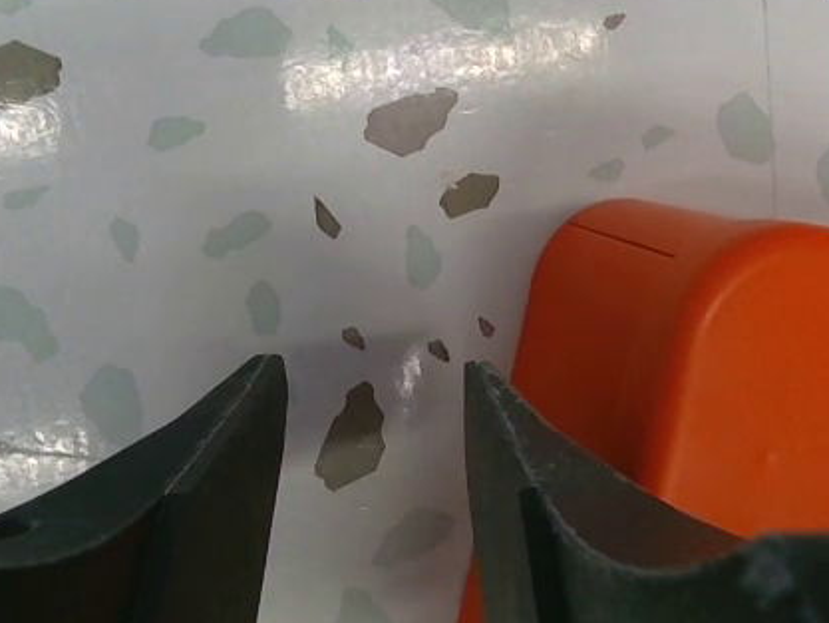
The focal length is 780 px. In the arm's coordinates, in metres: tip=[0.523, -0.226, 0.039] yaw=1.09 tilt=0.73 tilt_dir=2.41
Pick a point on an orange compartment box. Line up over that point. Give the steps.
Orange compartment box: pixel (794, 379)
Where the gripper would land: (355, 347)
Offset right in the image ≈ 0.061 m
Offset up in the image ≈ 0.007 m (as if seen from straight overhead; perspective puts the point's pixel below the landing spot)
Image right, in the arm's axes = (cos(yaw), sin(yaw)) = (cos(1.09), sin(1.09)) = (0.462, 0.887)
Image up, in the arm's axes = (-sin(yaw), cos(yaw)) = (-0.887, 0.462)
Move = offset right × image right + offset up × image up = 0.061 × (0.462, 0.887) + 0.007 × (-0.887, 0.462) = (0.022, 0.057) m
New position = tip + move = (0.523, -0.226) + (0.022, 0.057) = (0.545, -0.169) m
Length of the move = √(0.022² + 0.057²) = 0.061 m
Lined up before the move (within 0.02 m)? 0.061 ≥ 0.02, so no
